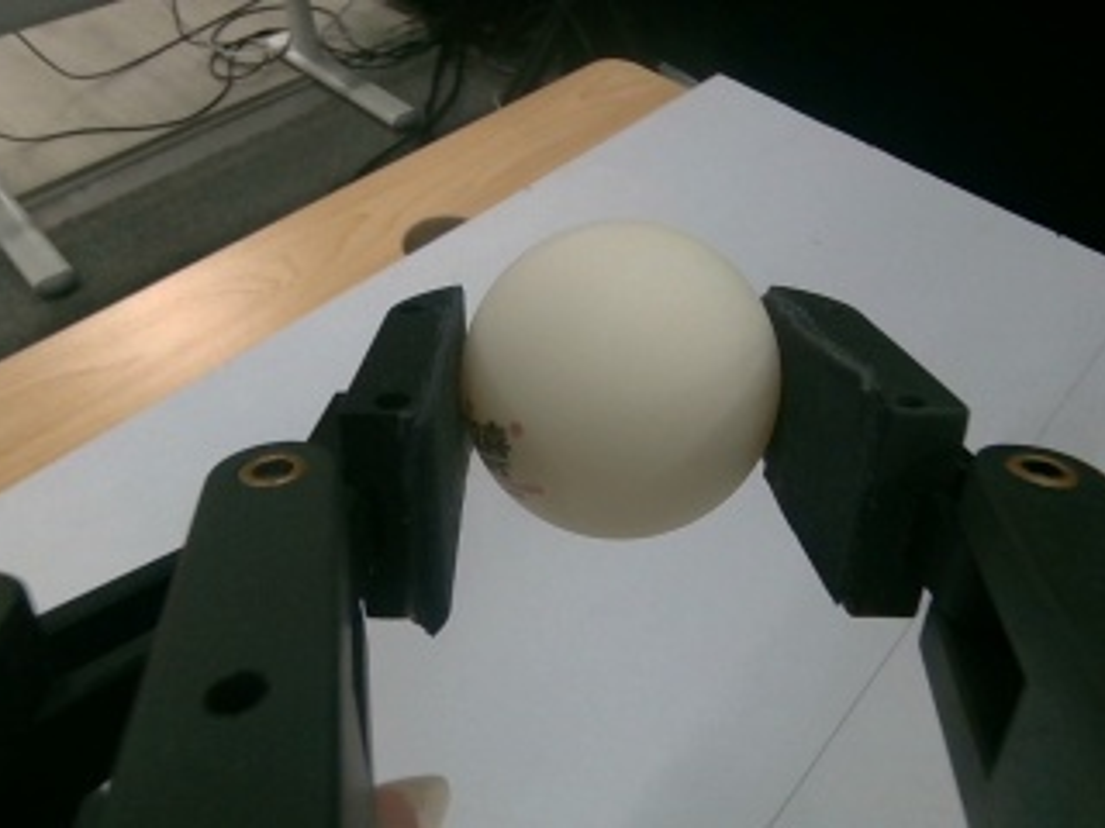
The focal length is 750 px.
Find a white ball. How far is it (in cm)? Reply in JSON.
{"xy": [619, 343], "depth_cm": 9.8}
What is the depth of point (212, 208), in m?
1.526
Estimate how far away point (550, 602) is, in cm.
28.8
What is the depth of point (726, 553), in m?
0.304
